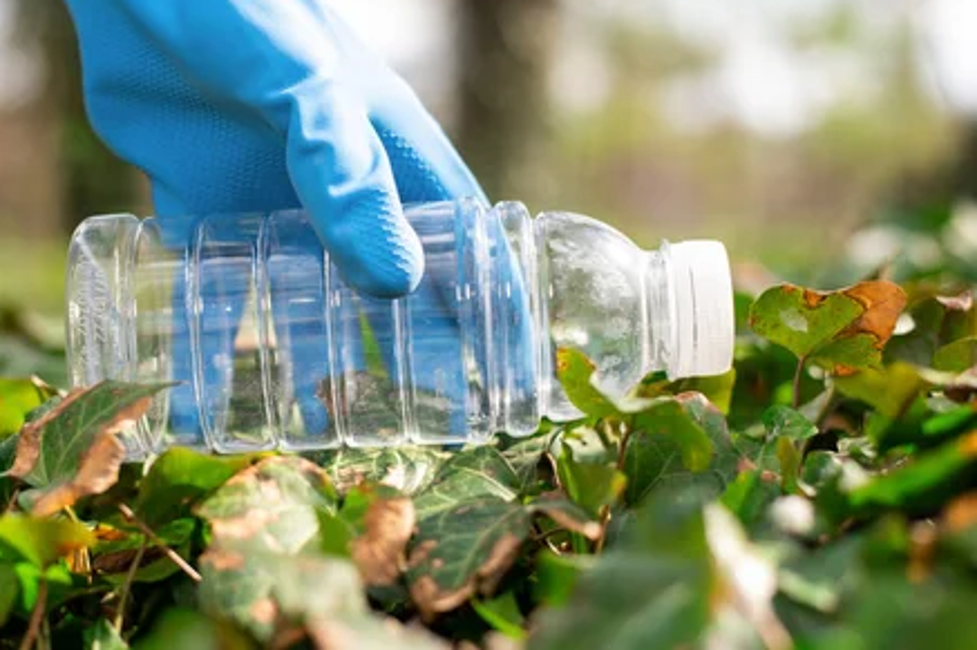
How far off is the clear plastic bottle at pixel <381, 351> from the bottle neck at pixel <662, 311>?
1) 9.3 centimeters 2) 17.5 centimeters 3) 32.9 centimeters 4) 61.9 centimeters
1
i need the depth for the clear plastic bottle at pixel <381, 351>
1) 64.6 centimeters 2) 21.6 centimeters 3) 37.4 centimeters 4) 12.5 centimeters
1
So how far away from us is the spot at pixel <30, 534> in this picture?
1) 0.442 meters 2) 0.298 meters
1
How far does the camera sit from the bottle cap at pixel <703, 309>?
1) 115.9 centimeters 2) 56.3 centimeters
2
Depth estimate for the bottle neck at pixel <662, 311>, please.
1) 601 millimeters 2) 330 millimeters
1
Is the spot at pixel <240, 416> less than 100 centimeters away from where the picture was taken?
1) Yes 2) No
1
